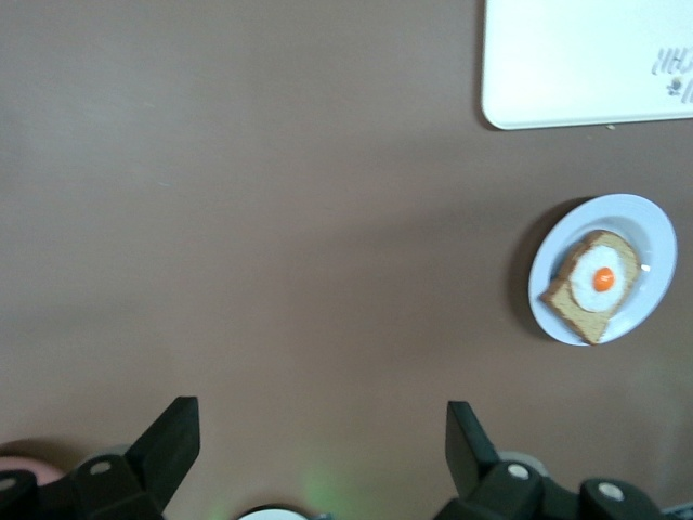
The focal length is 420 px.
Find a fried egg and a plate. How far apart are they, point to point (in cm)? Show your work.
Fried egg: pixel (598, 276), depth ≈ 55.9 cm
Plate: pixel (633, 217), depth ≈ 55.7 cm
Difference in the image plane ≈ 9.3 cm
Depth difference = 55.9 - 55.7 = 0.2 cm
Distance = √(difference in the image plane² + depth difference²) = √(9.3² + 0.2²) = 9.3 cm
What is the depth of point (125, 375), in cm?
54.1
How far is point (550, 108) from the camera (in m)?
0.52
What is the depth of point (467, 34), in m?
0.48
